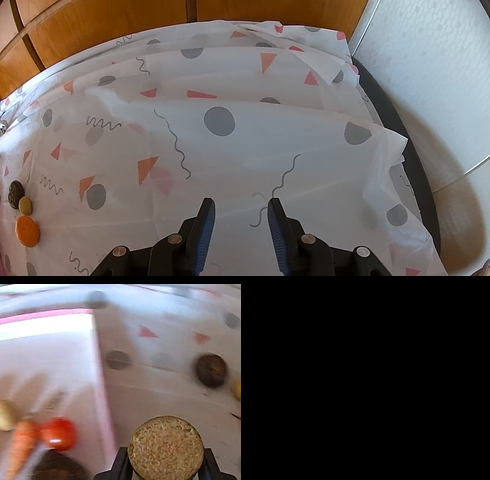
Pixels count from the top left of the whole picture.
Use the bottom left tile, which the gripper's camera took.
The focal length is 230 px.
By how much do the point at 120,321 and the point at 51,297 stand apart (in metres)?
0.11

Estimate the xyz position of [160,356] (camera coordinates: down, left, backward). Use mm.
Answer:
(-31, -48, -274)

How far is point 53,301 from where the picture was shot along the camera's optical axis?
31.3 cm

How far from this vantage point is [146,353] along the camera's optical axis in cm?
27.4

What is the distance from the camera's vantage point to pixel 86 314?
26.8 centimetres

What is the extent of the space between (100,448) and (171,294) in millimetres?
260

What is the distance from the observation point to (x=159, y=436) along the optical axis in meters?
0.10

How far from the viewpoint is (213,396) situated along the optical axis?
0.798 ft

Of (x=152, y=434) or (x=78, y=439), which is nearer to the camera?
(x=152, y=434)

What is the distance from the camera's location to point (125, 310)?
322 mm

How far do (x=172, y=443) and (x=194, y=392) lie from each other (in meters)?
0.16

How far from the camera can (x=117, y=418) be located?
0.706 feet

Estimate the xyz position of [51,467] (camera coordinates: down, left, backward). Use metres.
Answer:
(0.061, 0.052, -0.154)

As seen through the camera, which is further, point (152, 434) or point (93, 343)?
point (93, 343)

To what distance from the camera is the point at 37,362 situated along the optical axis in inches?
9.83

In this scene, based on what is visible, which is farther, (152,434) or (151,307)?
(151,307)

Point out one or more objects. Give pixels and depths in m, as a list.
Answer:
- pink tray (102, 402): 0.189 m
- dark fruit (212, 370): 0.243 m
- halved fruit (165, 455): 0.099 m
- tomato (58, 433): 0.174 m
- carrot (21, 449): 0.173 m
- pale round fruit (4, 415): 0.184 m
